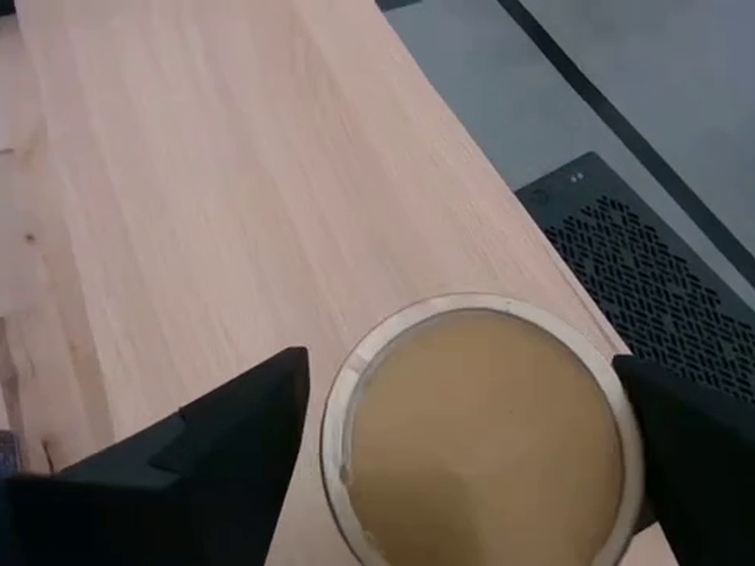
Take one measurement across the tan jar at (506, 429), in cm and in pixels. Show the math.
Actual span ≈ 5.7 cm
Edges: (321, 429), (637, 429)
Span in pixels = 637 − 321 = 316 px
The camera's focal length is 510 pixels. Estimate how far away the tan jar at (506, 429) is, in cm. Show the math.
Depth = focal length × actual span ÷ span in pixels = 510 × 5.7 ÷ 316 = 9.2 cm
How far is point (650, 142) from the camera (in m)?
1.51
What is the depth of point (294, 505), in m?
0.18
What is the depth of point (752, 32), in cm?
177.8
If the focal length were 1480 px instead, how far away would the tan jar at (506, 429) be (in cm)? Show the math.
Depth = focal length × actual span ÷ span in pixels = 1480 × 5.7 ÷ 316 = 26.7 cm
